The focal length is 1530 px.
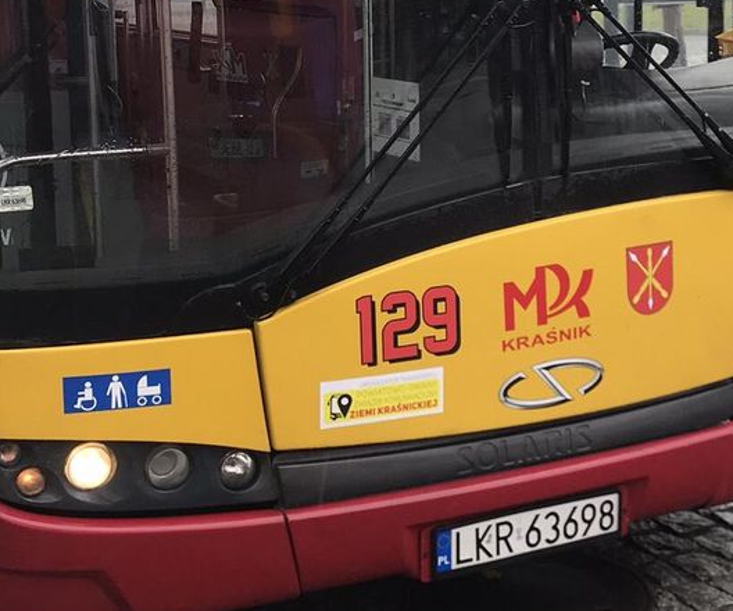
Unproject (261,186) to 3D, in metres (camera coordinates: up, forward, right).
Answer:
(0.29, 3.71, -0.25)

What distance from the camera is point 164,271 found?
366 cm

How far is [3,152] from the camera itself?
3.57m

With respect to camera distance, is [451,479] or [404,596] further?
[404,596]

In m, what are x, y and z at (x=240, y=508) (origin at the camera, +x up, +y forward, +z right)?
(-0.50, 3.82, -0.31)

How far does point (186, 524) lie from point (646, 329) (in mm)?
1313

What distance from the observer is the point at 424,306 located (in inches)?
151

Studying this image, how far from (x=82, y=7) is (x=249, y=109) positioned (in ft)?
1.50

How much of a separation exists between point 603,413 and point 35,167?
162 cm

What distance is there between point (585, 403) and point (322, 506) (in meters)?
0.76

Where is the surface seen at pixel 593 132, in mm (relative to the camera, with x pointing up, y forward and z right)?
(450, 3954, 592)

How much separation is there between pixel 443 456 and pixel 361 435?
0.23 metres

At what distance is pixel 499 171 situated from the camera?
387cm

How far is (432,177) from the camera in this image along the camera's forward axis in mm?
3808

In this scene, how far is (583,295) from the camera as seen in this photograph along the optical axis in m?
3.99

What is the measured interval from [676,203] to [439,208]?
2.29 ft

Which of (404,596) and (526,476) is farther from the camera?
(404,596)

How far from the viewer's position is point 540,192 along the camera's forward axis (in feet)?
12.8

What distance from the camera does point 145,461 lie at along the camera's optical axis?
3737 millimetres

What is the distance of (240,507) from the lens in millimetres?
3817

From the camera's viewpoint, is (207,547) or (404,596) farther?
(404,596)
